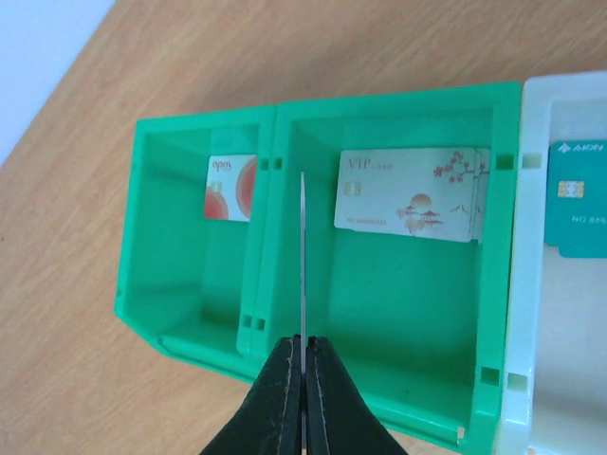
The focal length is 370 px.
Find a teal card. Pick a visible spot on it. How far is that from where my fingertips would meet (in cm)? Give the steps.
Where the fingertips would meet: pixel (303, 356), depth ≈ 9.5 cm
Teal card: pixel (579, 213), depth ≈ 18.8 cm
Forward = object depth − fingertip depth = 18.8 − 9.5 = 9.3 cm
Right of the fingertips ≈ 14.1 cm
Down from the fingertips ≈ -3.9 cm
Straight-line distance = √(forward² + right² + down²) = √(9.3² + 14.1² + (-3.9)²) = 17.3 cm
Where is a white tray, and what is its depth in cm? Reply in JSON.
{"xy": [526, 283], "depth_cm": 14.6}
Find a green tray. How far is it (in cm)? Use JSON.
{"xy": [266, 237], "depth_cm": 20.6}
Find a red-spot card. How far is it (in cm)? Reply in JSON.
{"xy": [229, 188], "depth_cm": 30.8}
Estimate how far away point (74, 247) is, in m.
0.420
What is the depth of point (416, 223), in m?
0.230
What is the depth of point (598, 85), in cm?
14.2
